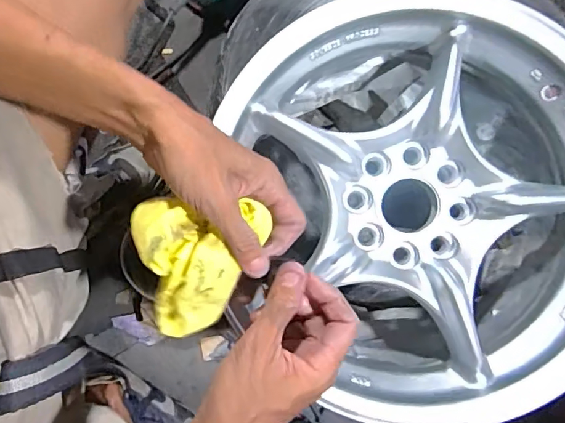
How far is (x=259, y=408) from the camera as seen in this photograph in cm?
31.2

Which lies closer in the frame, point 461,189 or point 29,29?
point 29,29

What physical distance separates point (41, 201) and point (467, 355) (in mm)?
427

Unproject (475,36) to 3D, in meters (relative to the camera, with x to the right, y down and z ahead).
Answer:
(0.183, -0.172, 0.499)

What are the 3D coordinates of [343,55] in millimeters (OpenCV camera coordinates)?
(58, -162, 505)

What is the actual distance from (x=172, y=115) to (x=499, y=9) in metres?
0.347

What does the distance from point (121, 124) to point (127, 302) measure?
46.0 cm

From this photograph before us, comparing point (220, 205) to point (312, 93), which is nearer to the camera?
point (220, 205)

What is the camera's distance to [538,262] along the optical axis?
576 millimetres

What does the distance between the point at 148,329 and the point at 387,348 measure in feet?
1.185

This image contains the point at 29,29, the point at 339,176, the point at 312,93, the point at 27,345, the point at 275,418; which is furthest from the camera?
the point at 312,93

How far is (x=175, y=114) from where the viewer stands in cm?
30.2

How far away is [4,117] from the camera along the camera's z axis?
36.8 centimetres

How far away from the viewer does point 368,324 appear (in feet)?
1.963

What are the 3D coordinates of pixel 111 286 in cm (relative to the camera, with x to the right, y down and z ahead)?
(-26.9, 11.7, 69.7)

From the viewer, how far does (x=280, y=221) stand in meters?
0.353

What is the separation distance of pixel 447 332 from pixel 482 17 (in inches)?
11.93

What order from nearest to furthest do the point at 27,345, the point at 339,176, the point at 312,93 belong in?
the point at 27,345 → the point at 339,176 → the point at 312,93

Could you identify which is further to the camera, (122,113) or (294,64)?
(294,64)

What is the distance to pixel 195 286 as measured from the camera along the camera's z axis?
13.15 inches

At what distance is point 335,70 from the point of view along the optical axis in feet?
1.726

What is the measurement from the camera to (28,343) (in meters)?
0.365

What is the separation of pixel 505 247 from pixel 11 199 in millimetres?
574
